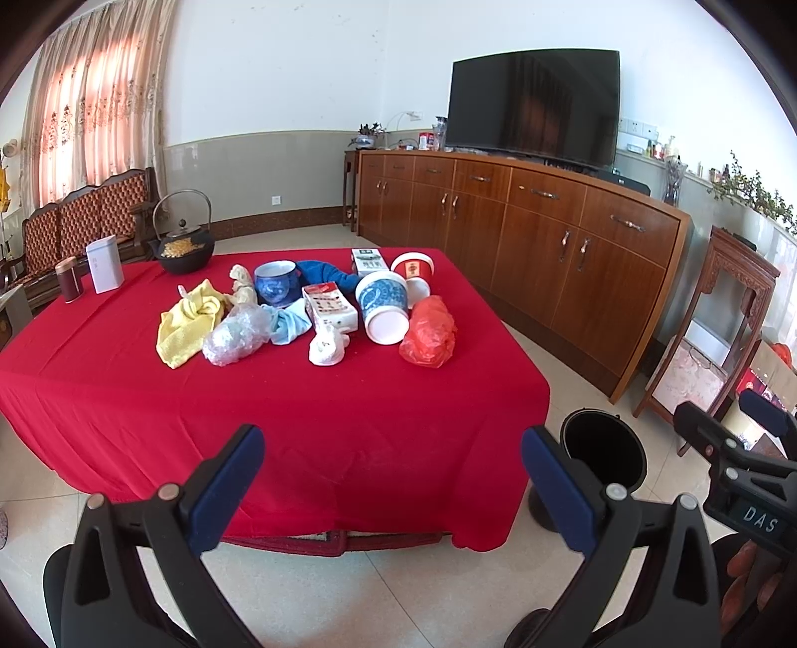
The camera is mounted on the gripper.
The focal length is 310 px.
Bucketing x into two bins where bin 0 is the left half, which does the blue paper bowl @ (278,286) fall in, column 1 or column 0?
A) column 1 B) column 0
B)

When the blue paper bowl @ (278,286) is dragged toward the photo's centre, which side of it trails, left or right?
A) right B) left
B)

